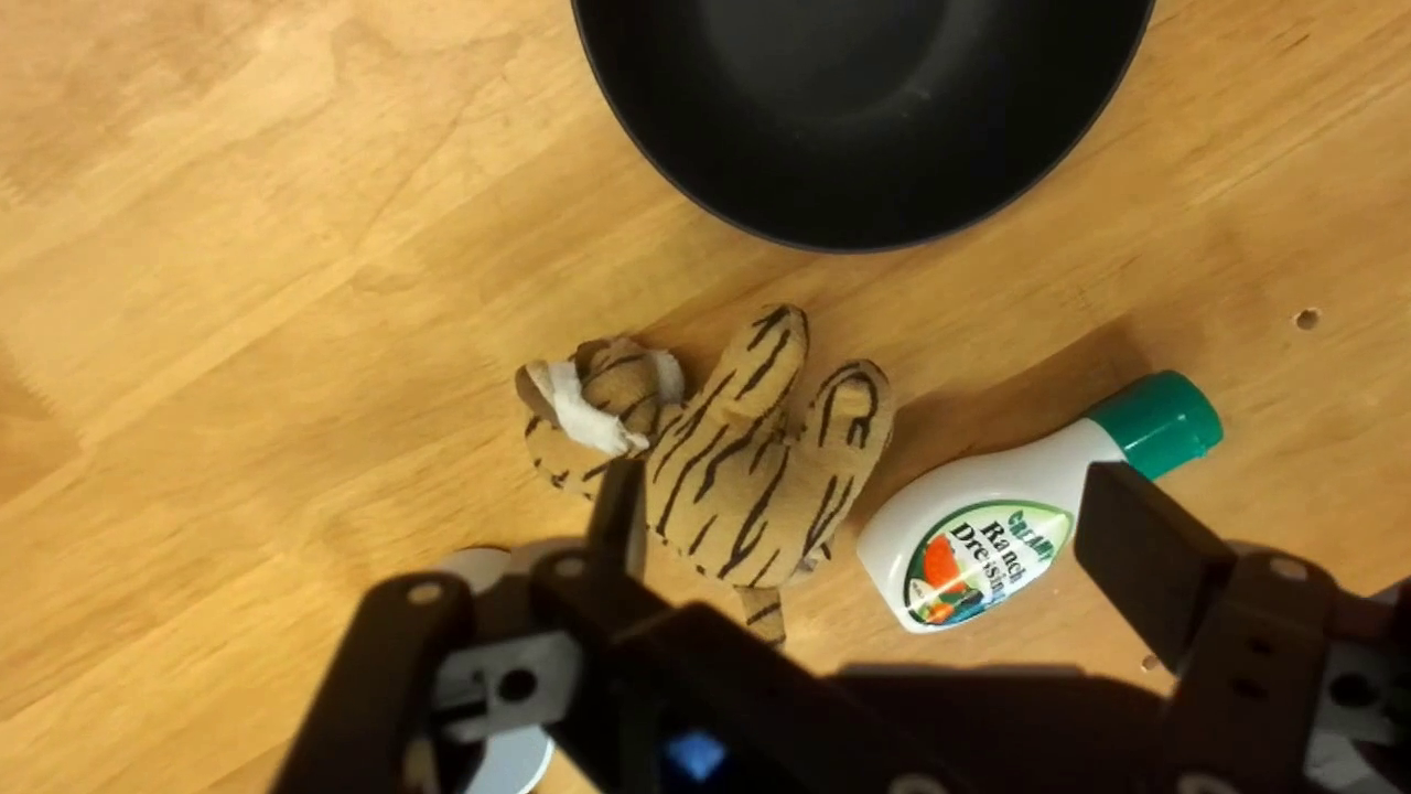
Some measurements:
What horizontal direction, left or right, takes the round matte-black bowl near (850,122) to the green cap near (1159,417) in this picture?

Right.

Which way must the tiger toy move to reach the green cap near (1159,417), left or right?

Right.

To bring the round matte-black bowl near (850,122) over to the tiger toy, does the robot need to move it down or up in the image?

Down.

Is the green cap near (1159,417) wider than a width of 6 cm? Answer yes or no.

No.

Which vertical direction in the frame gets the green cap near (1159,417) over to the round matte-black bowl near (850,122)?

Up.

